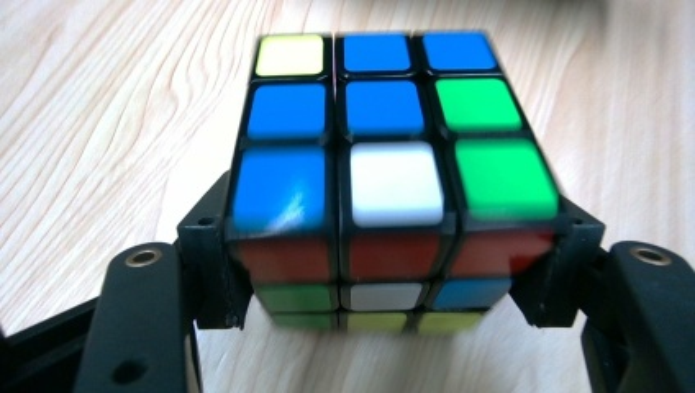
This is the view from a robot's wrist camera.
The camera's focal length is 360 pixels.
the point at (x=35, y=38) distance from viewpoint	6 in
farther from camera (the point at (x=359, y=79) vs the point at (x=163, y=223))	the point at (x=163, y=223)
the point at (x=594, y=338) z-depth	3 in
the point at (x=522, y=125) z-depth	3 in
